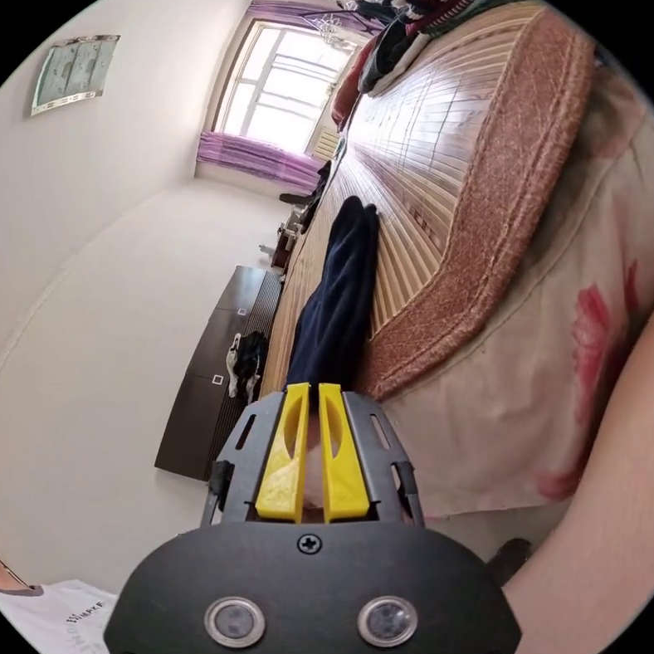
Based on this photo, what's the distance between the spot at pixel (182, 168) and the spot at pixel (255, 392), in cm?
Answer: It's about 452.0 centimeters.
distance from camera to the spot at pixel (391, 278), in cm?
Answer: About 27.3 centimeters.
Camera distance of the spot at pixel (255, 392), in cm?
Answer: It's 157.9 centimeters away.
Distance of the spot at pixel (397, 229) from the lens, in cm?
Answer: 28.7 centimeters.
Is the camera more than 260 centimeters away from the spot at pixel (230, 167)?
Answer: yes
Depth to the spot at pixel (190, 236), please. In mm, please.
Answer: I'd say 2825 millimeters.
